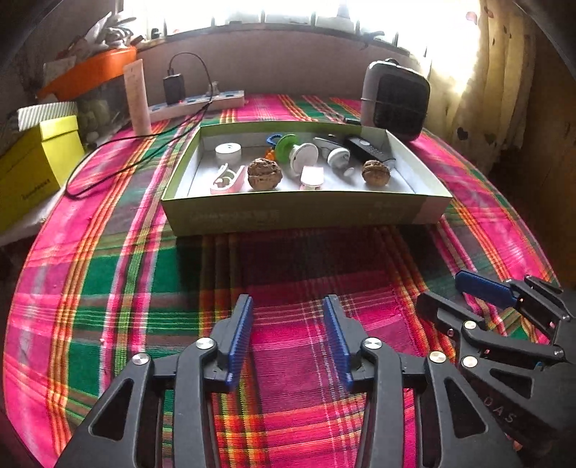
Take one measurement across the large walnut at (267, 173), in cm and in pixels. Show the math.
Physical size ≈ 2.9 cm
Opposite edges: (247, 175), (281, 173)
Size in the image = √((281 − 247)² + (175 − 173)²) = 34 px
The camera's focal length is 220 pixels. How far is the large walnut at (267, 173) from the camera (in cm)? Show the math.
Depth = focal length × physical size ÷ size in the image = 220 × 2.9 ÷ 34 = 18.8 cm
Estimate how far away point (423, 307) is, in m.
0.122
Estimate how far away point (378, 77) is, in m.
0.241
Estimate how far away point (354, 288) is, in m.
0.138
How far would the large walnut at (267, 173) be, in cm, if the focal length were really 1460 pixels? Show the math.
Depth = focal length × physical size ÷ size in the image = 1460 × 2.9 ÷ 34 = 124.5 cm
